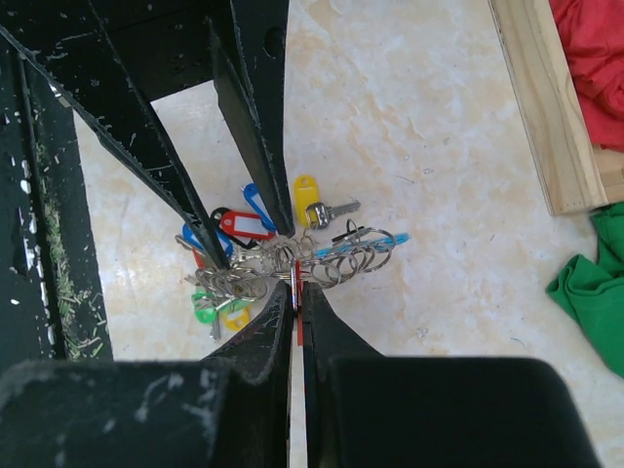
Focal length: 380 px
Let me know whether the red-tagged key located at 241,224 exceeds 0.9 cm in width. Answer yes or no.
Yes.
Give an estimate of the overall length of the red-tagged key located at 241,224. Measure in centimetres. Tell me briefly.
4.0 cm or so.
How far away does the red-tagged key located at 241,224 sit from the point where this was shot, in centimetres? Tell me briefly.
Around 33.5 cm.
